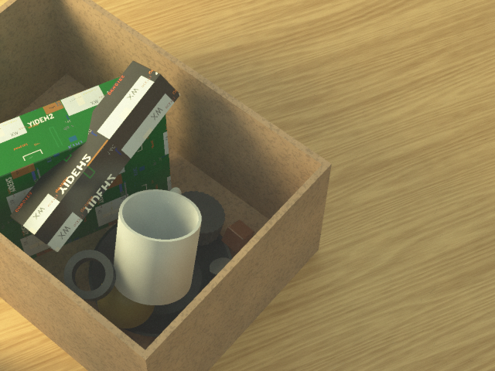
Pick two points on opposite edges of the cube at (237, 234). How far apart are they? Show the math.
Physical span ≈ 2.9 cm
Edges: (228, 246), (246, 225)
Span in the image = sqrt((246 - 228)^2 + (246 - 225)^2) = 28 px
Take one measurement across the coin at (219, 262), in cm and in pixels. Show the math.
Physical span ≈ 2.2 cm
Edges: (211, 272), (225, 257)
Span in the image = sqrt((225 - 211)^2 + (272 - 257)^2) = 21 px
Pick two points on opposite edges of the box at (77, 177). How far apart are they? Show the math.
Physical span ≈ 19.2 cm
Edges: (33, 234), (159, 73)
Span in the image = sqrt((159 - 33)^2 + (234 - 73)^2) = 204 px
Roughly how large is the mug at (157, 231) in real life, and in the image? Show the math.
Physical span ≈ 11.1 cm
Edges: (150, 305), (162, 190)
Span in the image = sqrt((162 - 150)^2 + (305 - 190)^2) = 116 px
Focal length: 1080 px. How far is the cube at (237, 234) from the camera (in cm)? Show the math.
Depth = focal length * physical span / span in the image = 1080 * 2.9 / 28 = 111.9 cm
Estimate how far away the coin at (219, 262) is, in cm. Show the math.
Depth = focal length * physical span / span in the image = 1080 * 2.2 / 21 = 113.1 cm
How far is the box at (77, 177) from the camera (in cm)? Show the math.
Depth = focal length * physical span / span in the image = 1080 * 19.2 / 204 = 101.6 cm
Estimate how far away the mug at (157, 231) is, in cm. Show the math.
Depth = focal length * physical span / span in the image = 1080 * 11.1 / 116 = 103.3 cm
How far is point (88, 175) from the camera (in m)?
1.016
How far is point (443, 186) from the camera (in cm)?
121.4
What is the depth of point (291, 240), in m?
1.063
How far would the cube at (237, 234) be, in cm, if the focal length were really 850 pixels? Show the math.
Depth = focal length * physical span / span in the image = 850 * 2.9 / 28 = 88.0 cm
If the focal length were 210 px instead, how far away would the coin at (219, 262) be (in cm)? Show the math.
Depth = focal length * physical span / span in the image = 210 * 2.2 / 21 = 22.0 cm
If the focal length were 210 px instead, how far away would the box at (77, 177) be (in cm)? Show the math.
Depth = focal length * physical span / span in the image = 210 * 19.2 / 204 = 19.8 cm
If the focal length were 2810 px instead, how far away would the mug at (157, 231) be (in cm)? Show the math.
Depth = focal length * physical span / span in the image = 2810 * 11.1 / 116 = 268.9 cm
